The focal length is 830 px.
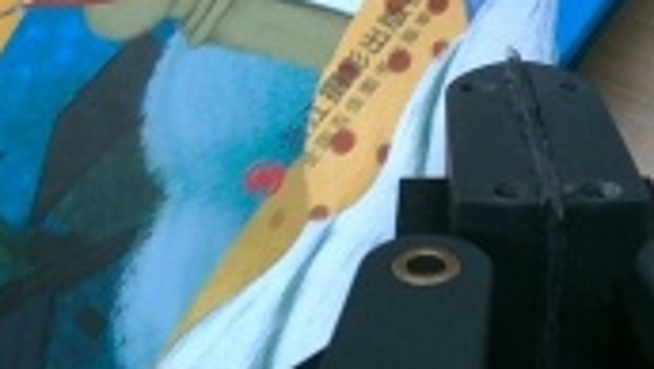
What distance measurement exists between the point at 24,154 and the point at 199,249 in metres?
0.03

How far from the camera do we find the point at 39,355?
98mm

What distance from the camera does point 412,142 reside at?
93mm

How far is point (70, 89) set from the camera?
111mm

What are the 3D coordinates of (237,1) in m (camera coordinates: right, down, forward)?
(-0.011, -0.024, 0.108)

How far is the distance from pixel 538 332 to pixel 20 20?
0.09m

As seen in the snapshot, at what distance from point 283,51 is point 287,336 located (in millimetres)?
35

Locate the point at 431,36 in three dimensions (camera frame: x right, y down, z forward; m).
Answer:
(0.013, -0.018, 0.097)

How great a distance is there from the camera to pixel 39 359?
97mm

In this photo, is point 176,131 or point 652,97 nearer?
point 176,131

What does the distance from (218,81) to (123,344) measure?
0.03m

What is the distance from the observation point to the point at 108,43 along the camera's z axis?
0.11m

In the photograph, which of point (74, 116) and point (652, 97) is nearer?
point (74, 116)

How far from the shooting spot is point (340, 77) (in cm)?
9.9

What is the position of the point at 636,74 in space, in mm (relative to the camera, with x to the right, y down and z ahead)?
(53, -18, 134)

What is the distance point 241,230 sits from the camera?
9.5cm

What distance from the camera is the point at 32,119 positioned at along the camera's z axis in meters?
0.11

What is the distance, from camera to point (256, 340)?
90mm
